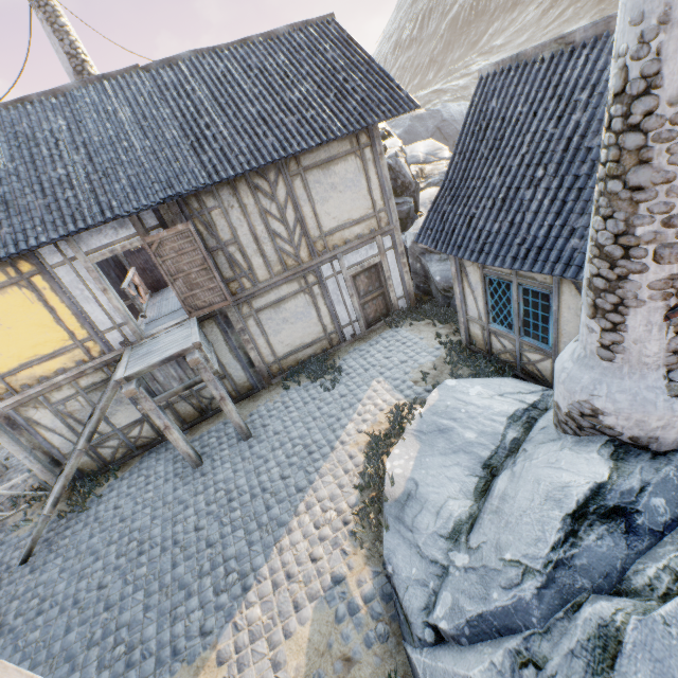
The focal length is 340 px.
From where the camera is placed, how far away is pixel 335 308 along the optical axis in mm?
10727

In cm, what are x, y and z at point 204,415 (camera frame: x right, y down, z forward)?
(-405, 232, 1023)

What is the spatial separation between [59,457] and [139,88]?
9828 mm

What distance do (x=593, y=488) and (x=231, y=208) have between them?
8.87 metres

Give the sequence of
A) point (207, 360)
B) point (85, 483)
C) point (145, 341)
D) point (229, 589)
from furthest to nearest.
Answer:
1. point (85, 483)
2. point (145, 341)
3. point (207, 360)
4. point (229, 589)

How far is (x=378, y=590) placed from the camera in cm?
520

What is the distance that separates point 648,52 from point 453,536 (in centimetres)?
575

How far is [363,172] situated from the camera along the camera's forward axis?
9.54m

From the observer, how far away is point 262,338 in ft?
33.3

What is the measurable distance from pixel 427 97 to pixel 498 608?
196 ft

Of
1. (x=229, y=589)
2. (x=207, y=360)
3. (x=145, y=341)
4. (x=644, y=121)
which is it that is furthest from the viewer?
(x=145, y=341)

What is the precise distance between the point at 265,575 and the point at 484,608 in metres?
3.81

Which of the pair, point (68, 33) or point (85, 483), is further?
point (68, 33)

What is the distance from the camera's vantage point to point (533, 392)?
700cm

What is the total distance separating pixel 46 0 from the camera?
1003 centimetres

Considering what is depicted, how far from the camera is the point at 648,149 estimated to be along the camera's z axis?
301 centimetres

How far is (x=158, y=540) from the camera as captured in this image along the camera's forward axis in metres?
7.18

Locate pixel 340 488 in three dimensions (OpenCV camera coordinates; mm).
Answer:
(32, 3042, 6879)

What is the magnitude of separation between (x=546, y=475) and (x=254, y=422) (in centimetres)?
714

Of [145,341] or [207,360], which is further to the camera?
[145,341]

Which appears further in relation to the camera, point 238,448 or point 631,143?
point 238,448

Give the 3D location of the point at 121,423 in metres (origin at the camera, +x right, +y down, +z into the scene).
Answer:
(-6.01, 2.32, 9.35)

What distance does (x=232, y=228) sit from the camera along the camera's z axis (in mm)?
8680
